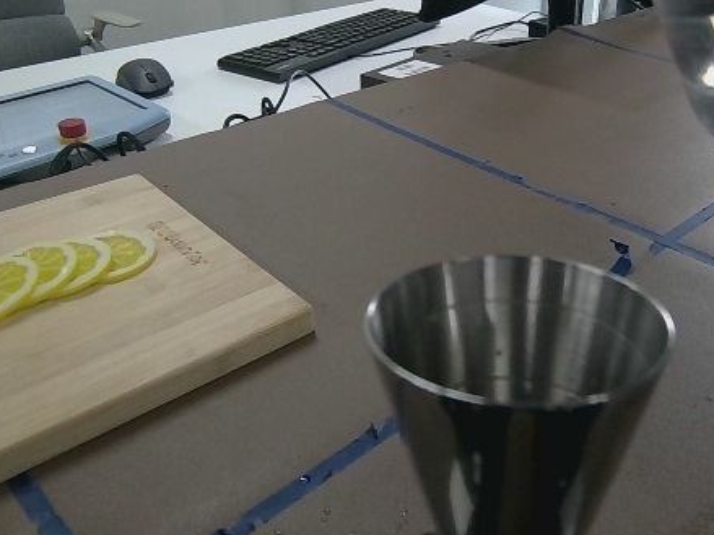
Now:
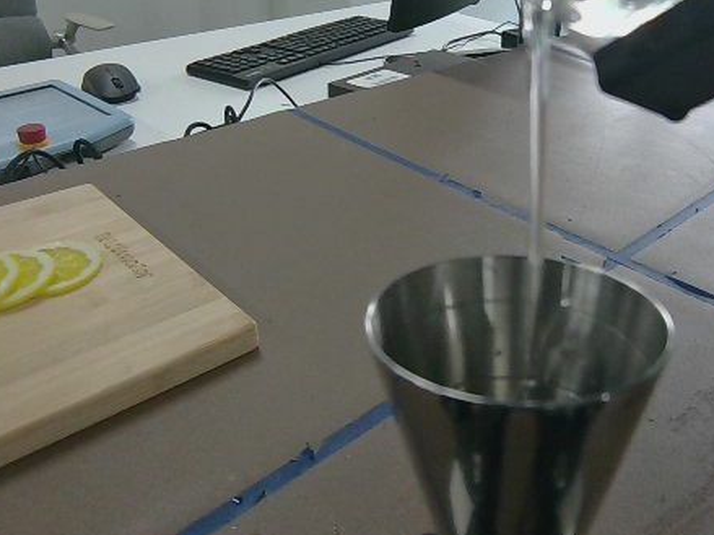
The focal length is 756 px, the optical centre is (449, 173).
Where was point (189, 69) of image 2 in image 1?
[220, 63]
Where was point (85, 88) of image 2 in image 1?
[120, 83]
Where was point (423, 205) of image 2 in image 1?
[466, 192]
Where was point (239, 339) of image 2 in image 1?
[296, 322]
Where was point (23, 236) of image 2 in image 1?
[78, 225]
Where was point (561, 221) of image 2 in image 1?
[605, 206]
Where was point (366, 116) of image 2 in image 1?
[403, 105]
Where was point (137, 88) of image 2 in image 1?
[170, 83]
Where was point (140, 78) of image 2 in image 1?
[173, 73]
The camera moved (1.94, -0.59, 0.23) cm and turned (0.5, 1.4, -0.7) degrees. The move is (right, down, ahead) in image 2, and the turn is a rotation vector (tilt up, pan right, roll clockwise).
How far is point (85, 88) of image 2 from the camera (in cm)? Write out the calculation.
Match in image 1: (120, 83)
Lens distortion: small
With the camera's turn undone = (120, 83) rotated by (-0.5, -1.4, 0.7) degrees = (99, 85)
Shift in x = 99 − 85 = 14 px
Pixels from centre = 99 − 449 = -350 px
Depth = (focal length × move right − pixels from centre × move ahead) ÷ shift = (756 × 1.94 − (-350) × 0.23) ÷ 14 = (1466.64 − (-80.5)) ÷ 14 = 1547.14 ÷ 14 = 110.5 cm
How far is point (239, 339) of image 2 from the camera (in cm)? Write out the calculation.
Match in image 1: (296, 322)
Lens distortion: small
With the camera's turn undone = (296, 322) rotated by (-0.5, -1.4, 0.7) degrees = (275, 328)
Shift in x = 275 − 239 = 36 px
Pixels from centre = 275 − 449 = -174 px
Depth = (focal length × move right − pixels from centre × move ahead) ÷ shift = (756 × 1.94 − (-174) × 0.23) ÷ 36 = (1466.64 − (-40.02)) ÷ 36 = 1506.66 ÷ 36 = 41.9 cm
